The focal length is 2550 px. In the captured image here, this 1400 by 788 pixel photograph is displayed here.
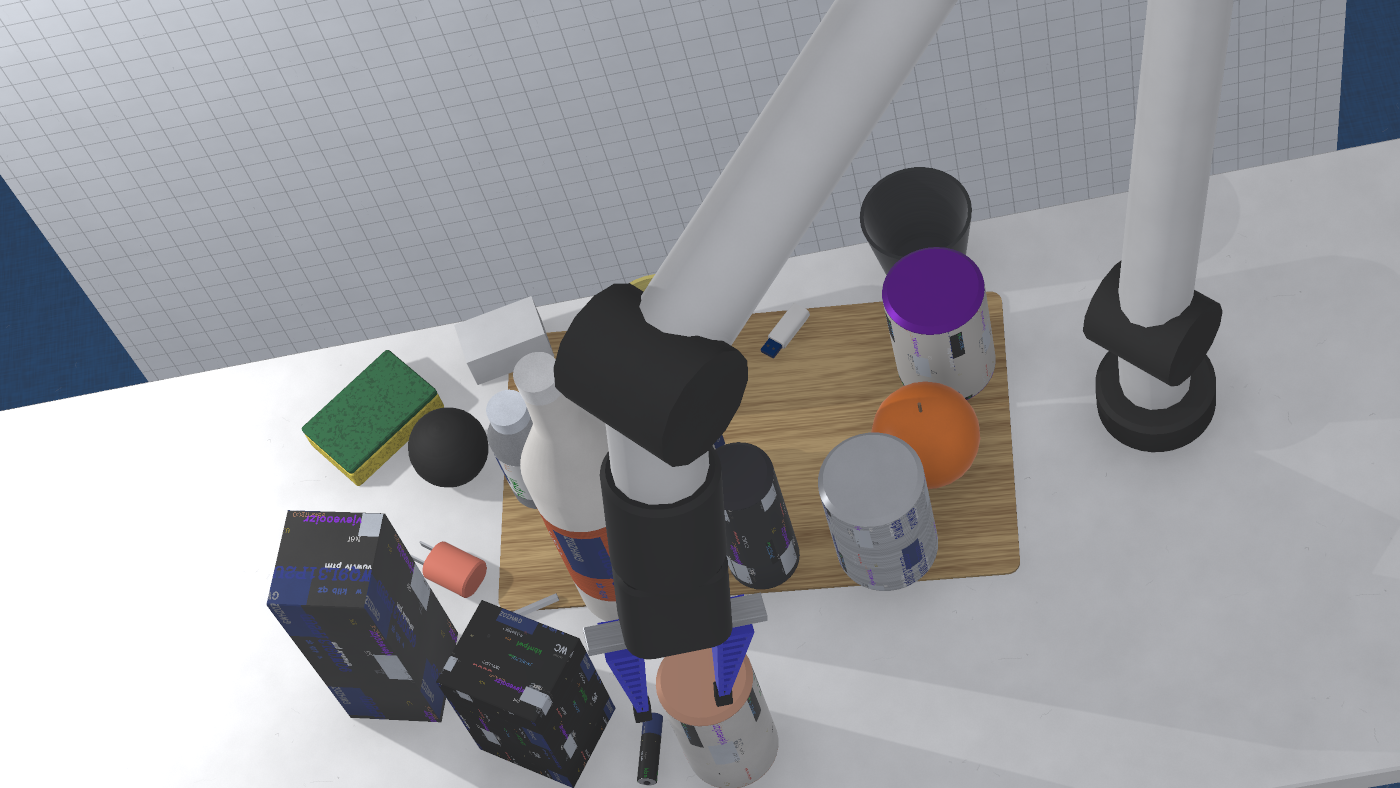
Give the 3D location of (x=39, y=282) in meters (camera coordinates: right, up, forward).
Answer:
(-0.779, 0.131, 3.004)

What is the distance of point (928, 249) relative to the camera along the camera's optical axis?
184.6cm

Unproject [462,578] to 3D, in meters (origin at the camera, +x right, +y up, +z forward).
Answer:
(-0.175, -0.136, 1.879)

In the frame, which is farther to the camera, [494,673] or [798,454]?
[798,454]

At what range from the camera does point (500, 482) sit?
76.49 inches

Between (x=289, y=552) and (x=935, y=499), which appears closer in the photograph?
(x=289, y=552)

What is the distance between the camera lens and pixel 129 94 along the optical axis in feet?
7.384

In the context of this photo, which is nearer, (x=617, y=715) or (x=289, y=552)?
(x=289, y=552)

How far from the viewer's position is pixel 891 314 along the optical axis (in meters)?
1.827

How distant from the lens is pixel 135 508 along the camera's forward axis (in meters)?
1.989

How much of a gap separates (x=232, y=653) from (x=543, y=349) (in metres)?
0.331

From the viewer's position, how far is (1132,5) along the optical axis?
2303mm

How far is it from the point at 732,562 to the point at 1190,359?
354 millimetres

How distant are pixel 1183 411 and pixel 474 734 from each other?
0.557m

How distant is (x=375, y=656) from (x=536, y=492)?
16.8cm

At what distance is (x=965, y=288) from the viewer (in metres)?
1.823

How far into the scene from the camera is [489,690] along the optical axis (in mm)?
1719
